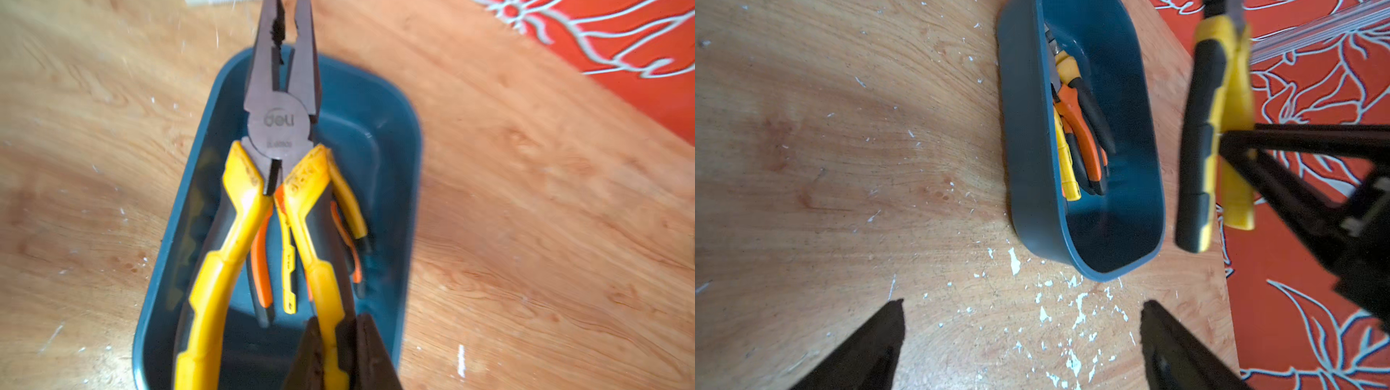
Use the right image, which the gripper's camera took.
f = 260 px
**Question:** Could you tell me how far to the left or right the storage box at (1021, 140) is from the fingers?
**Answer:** right 0.3 cm

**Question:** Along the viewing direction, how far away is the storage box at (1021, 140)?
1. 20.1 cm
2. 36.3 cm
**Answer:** 1

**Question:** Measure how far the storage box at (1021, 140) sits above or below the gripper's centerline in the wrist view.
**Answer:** up 1.3 cm

